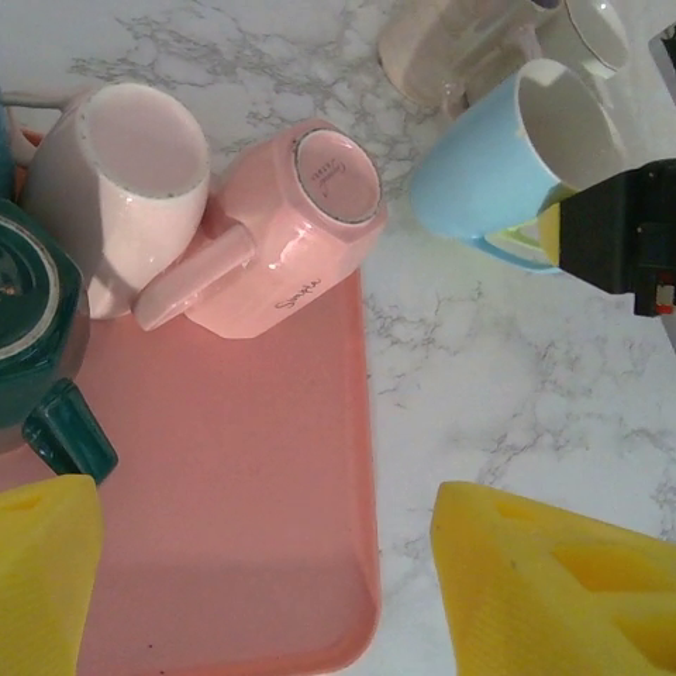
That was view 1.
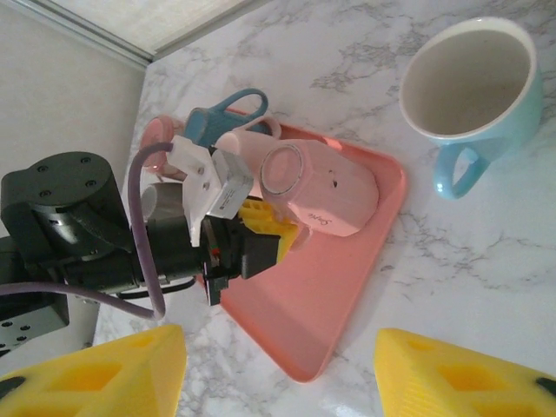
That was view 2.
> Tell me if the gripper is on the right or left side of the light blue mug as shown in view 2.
left
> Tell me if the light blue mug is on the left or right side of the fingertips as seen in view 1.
right
